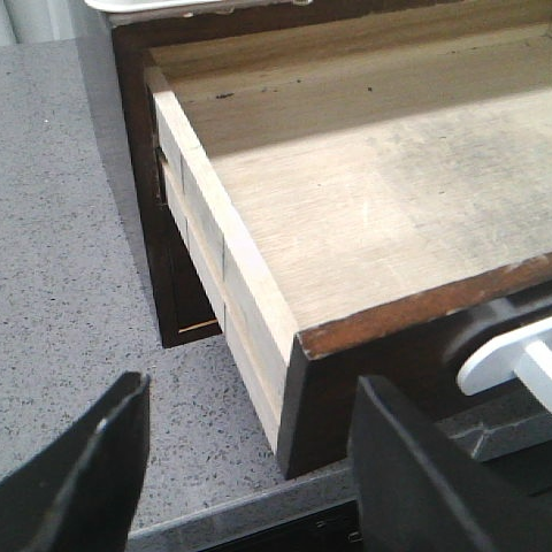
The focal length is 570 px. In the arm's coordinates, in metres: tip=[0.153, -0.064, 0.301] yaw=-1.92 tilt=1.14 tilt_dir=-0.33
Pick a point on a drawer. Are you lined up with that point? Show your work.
Drawer: at (376, 175)
Where the gripper would land if it went straight down: below the image
Error right in the image ≈ 0.066 m
Error up in the image ≈ 0.187 m
Image right, in the arm's axes = (cos(yaw), sin(yaw)) = (cos(-1.92), sin(-1.92)) = (-0.342, -0.940)
Image up, in the arm's axes = (-sin(yaw), cos(yaw)) = (0.940, -0.342)
Move = error right × image right + error up × image up = 0.066 × (-0.342, -0.940) + 0.187 × (0.940, -0.342) = (0.153, -0.126) m
Goal = tip + move = (0.153, -0.064) + (0.153, -0.126) = (0.306, -0.190) m
Distance to move = √(0.153² + (-0.126)²) = 0.198 m
Lined up (within 0.02 m)? 0.198 ≥ 0.02, so no
